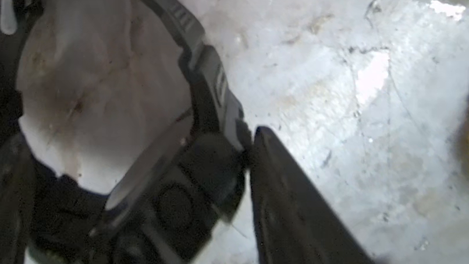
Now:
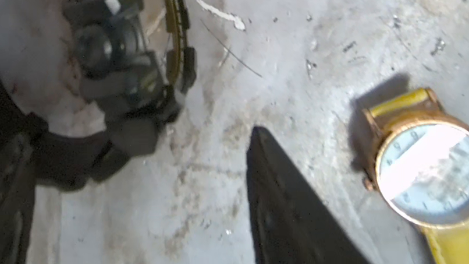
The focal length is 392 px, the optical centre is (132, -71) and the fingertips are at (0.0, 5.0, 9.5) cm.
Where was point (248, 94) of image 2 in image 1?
[233, 249]
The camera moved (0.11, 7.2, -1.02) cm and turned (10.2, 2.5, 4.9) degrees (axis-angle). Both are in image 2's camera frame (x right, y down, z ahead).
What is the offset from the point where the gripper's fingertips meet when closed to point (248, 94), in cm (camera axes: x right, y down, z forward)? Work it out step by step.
Same point in image 1: (233, 249)
Lens distortion: small
Without the rotation = (233, 249) rotated by (-10.2, -2.5, -4.9) degrees = (267, 369)
Shift in y = 369 - 94 = 275 px
Pixels from centre = 369 - (-71) = 440 px
Depth = (focal length * move down - pixels from centre * move ahead) / shift = (392 * 7.2 - 440 * (-1.02)) / 275 = (2822.4 - (-448.8)) / 275 = 3271.2 / 275 = 11.9 cm
Right of the camera ~ 3.5 cm
Down from the camera ~ 4.6 cm
From the fingertips = (right, down, depth) - fingertips = (3.5, 4.6, 11.9) - (0.0, 5.0, 9.5) = (3.5, -0.4, 2.4) cm
Would closing now pinch that exact spot? no
